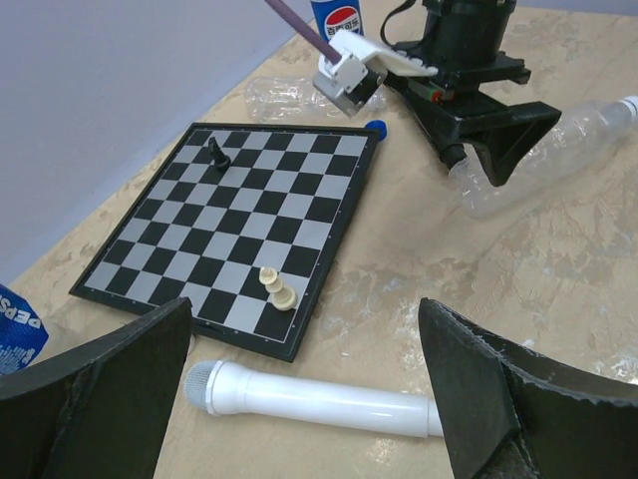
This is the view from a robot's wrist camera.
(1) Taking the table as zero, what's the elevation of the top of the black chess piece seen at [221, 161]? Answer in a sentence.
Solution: Its top is 57 millimetres up.
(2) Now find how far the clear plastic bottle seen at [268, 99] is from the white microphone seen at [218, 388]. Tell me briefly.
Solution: About 436 millimetres apart.
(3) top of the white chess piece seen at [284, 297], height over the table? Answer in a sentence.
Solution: Its top is 77 millimetres up.
